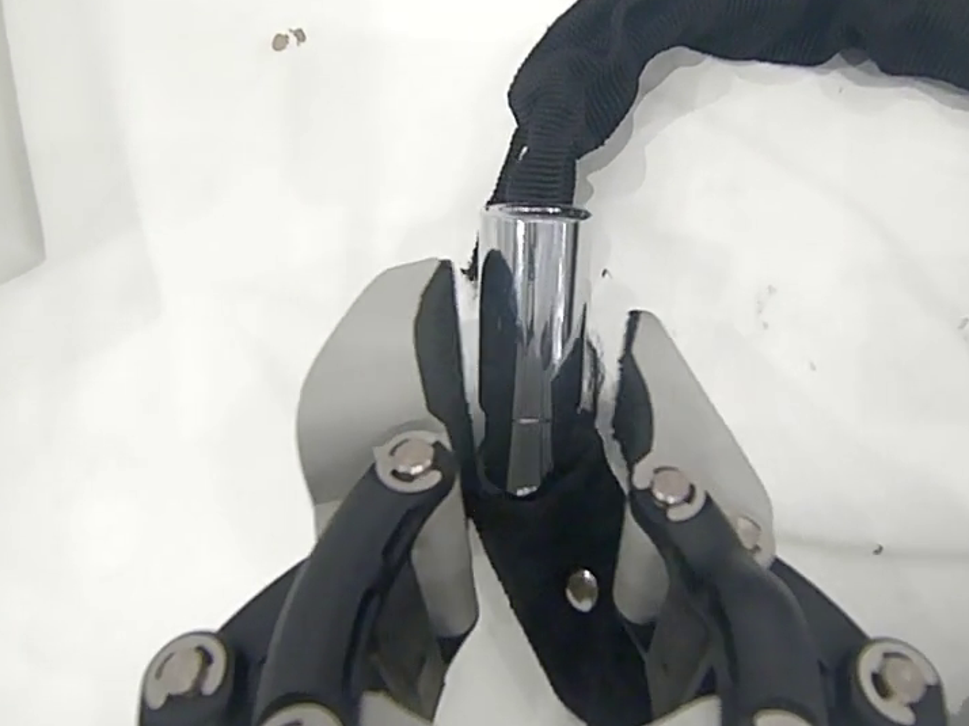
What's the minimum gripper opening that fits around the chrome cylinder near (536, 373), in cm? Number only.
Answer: 1.8
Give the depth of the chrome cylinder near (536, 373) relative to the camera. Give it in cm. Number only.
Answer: 10.6
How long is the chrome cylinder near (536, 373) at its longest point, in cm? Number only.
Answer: 4.7
